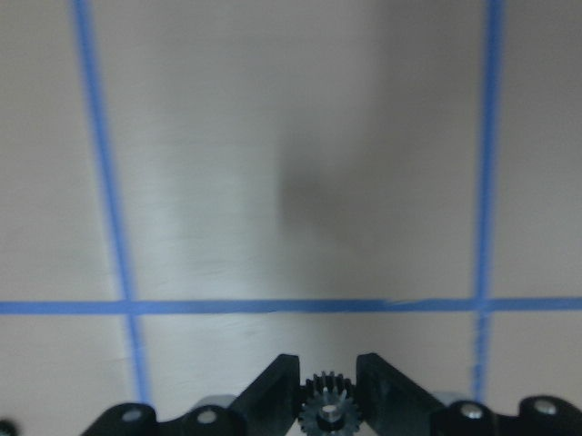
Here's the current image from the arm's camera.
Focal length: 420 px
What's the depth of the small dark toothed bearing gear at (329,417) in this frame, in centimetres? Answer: Somewhere near 14.6 cm.
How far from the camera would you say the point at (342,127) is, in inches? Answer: Depth: 10.2 in.
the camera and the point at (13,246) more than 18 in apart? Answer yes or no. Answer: No
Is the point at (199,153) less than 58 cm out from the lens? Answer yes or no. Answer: Yes
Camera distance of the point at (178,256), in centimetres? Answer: I'd say 28.0 cm.
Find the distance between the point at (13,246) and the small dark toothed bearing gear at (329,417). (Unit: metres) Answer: The distance is about 0.243 m.
